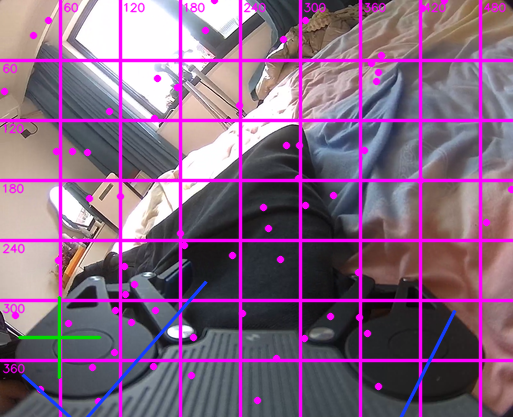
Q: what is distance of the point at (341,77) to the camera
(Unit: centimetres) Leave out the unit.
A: 34.5
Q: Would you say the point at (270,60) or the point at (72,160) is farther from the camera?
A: point at (72,160)
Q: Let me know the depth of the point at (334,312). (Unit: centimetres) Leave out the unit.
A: 6.7
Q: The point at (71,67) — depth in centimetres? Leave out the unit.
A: 135.1
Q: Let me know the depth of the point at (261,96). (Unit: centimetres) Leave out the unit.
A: 119.2
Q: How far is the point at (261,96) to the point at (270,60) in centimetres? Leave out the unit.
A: 21.8
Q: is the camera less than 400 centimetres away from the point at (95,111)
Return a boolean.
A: True
